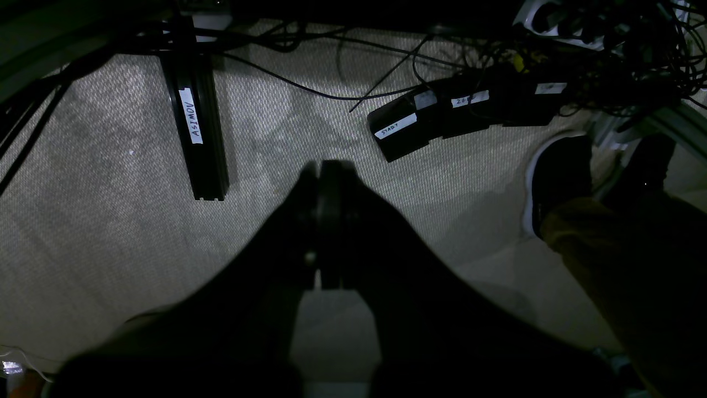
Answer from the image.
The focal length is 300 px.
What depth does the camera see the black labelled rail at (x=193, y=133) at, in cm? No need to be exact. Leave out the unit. 50
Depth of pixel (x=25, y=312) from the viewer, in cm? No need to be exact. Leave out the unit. 75
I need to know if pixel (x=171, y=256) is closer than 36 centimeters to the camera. no
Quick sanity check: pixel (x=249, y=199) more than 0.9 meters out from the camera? no
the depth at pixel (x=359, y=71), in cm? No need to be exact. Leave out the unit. 52
